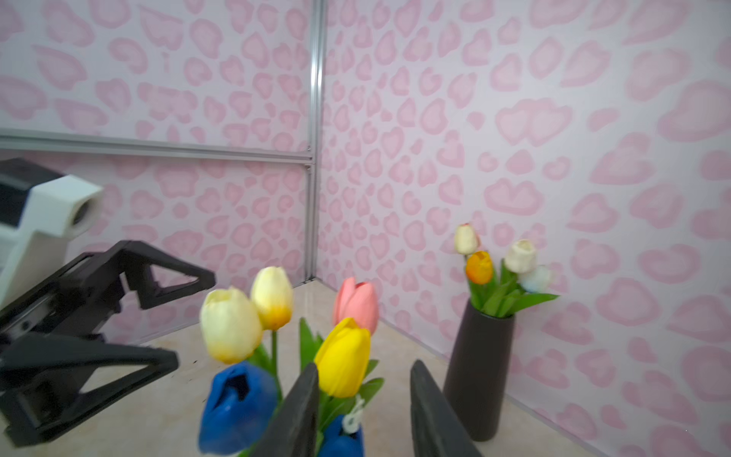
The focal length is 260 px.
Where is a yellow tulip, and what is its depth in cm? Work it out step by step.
Pixel: (341, 359)
Endpoints: (320, 346), (366, 369)
Span in the image = sqrt((366 - 320)**2 + (369 - 346)**2) = 51 px
Real span ~ 3.3 cm
Distance from the camera = focal length * real span / span in the image = 260 * 3.3 / 51 = 16.8 cm
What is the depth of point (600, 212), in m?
0.414
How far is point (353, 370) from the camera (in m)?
0.163
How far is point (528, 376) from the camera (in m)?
0.511
